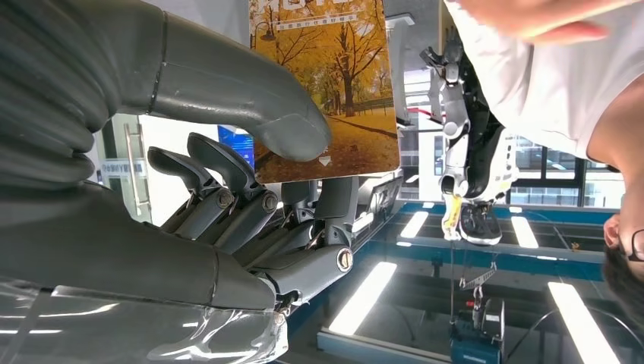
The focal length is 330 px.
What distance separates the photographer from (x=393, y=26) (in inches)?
129.58
